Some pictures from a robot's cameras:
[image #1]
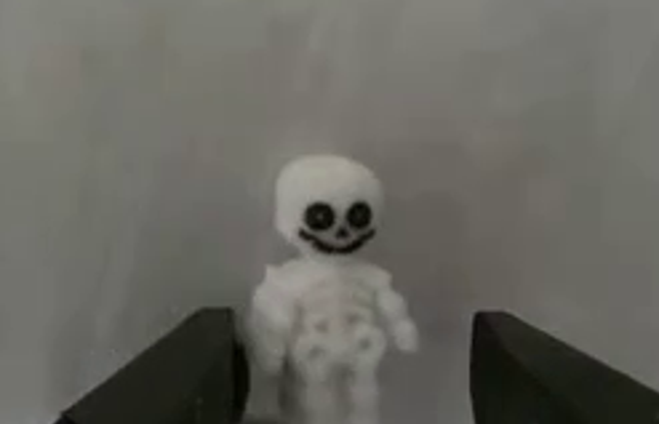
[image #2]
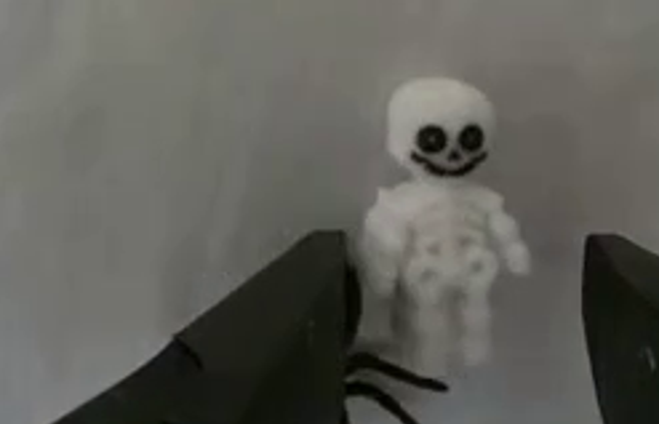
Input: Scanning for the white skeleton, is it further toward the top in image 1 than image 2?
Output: No.
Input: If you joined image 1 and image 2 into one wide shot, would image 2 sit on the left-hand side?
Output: Yes.
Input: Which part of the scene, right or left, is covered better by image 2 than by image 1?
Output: Left.
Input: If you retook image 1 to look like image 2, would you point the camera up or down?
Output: Down.
